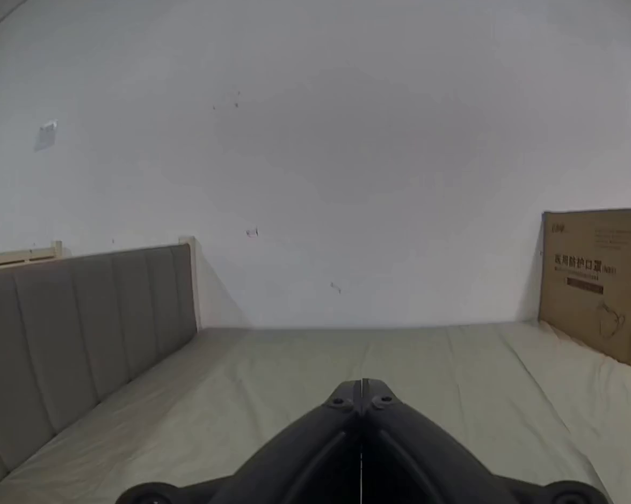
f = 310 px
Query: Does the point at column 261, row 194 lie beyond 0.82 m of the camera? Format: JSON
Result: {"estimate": true}
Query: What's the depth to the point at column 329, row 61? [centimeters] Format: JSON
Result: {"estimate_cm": 113.8}
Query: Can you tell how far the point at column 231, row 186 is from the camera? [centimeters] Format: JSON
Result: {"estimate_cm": 121.6}
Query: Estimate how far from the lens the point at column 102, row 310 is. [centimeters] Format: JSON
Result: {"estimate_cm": 65.7}
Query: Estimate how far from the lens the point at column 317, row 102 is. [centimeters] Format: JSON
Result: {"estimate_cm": 115.6}
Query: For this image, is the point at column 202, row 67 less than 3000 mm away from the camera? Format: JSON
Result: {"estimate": true}
